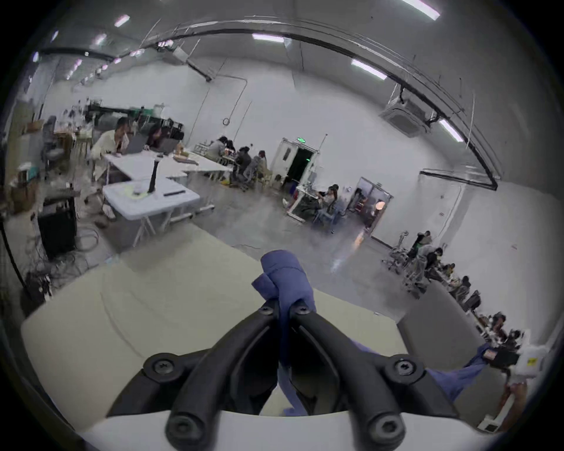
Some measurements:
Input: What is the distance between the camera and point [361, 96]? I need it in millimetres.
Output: ~5014 mm
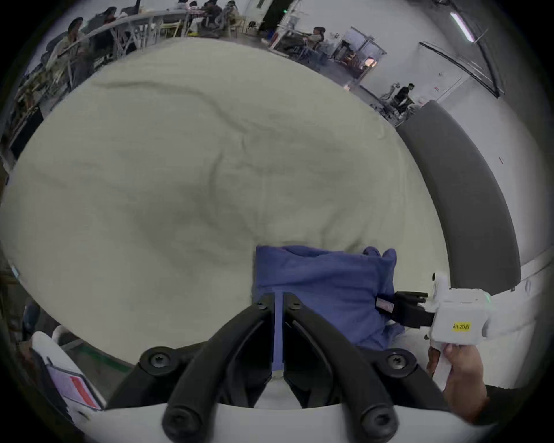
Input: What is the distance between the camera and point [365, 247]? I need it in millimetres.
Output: ~303 mm
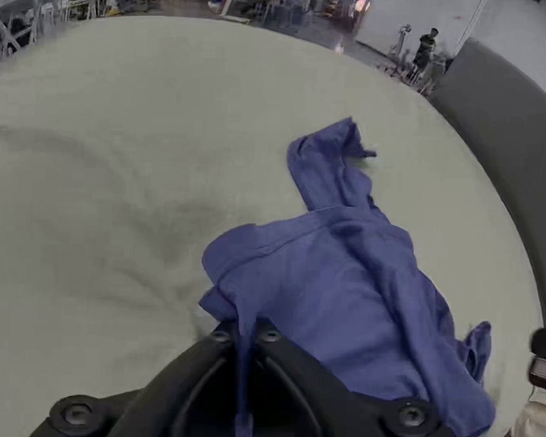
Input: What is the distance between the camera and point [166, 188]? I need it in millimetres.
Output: ~223 mm
